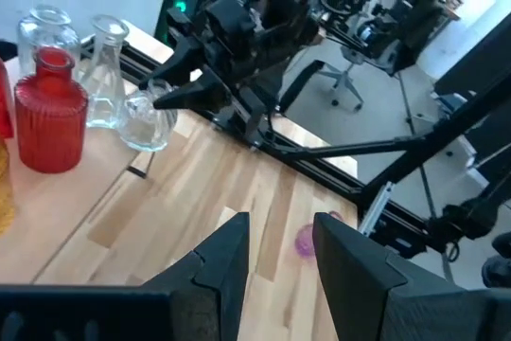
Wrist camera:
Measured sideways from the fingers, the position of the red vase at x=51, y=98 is 19.8 cm to the left.
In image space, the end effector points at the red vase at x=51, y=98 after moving up.
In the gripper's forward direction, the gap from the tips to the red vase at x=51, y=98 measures 18.4 cm.
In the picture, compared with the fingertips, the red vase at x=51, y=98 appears higher.
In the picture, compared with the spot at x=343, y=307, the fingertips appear higher.
